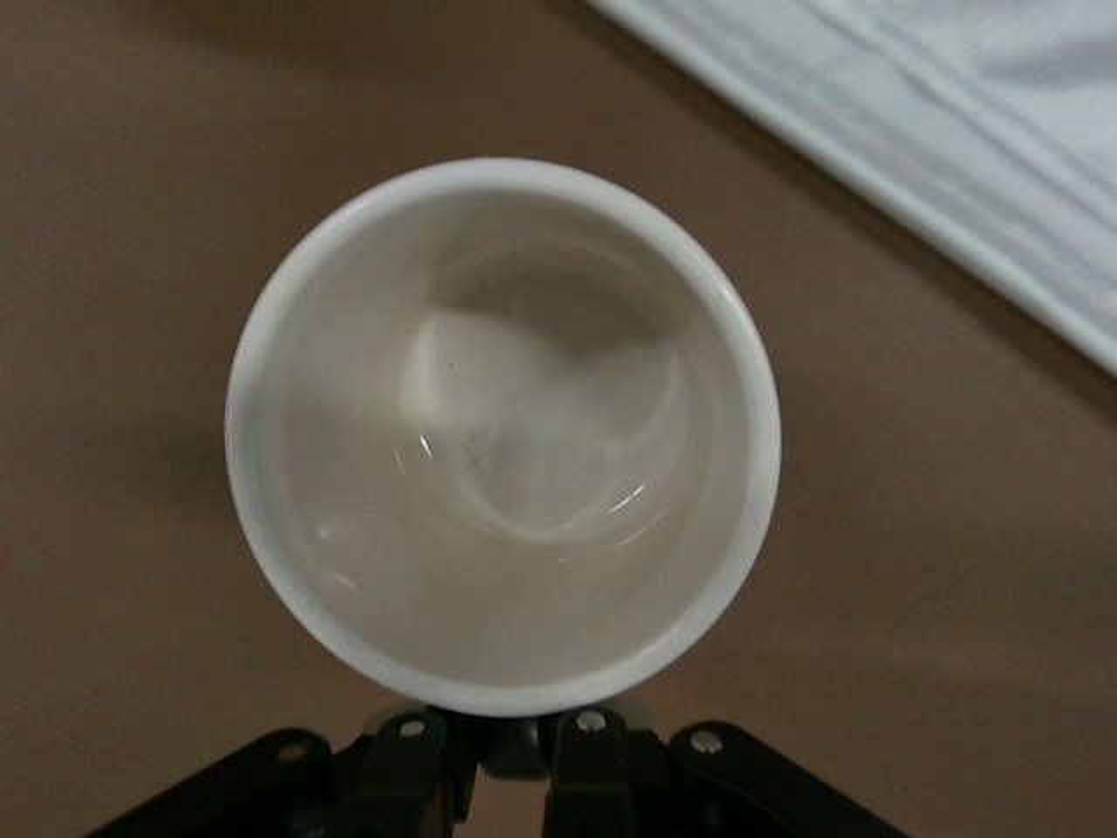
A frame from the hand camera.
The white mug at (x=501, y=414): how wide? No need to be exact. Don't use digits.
ten centimetres

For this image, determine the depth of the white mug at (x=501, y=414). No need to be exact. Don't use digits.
twenty centimetres

